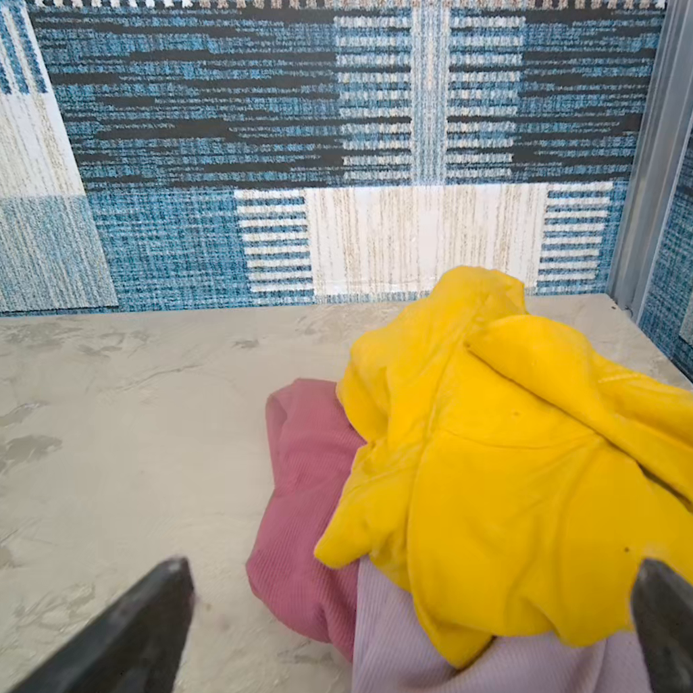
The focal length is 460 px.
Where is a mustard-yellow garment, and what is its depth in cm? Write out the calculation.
Position in the image: (538, 469)
Endpoints: (490, 639), (627, 370)
Size in pixels = √((627 - 490)² + (639 - 370)²) = 302 px
Physical size ≈ 11.1 cm
Distance = focal length × physical size / size in pixels = 460 × 11.1 / 302 = 16.9 cm
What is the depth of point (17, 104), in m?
0.408
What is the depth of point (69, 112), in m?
0.414
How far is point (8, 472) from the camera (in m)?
0.289
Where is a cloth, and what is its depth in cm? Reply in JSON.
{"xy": [309, 593], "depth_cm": 19.3}
